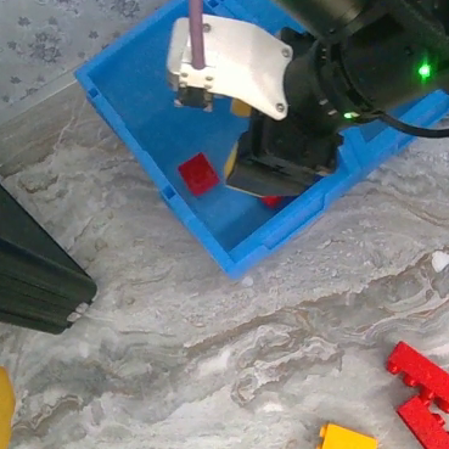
Taken left-right from the claw, the square red brick at [197, 175] is located 3.8 cm left.
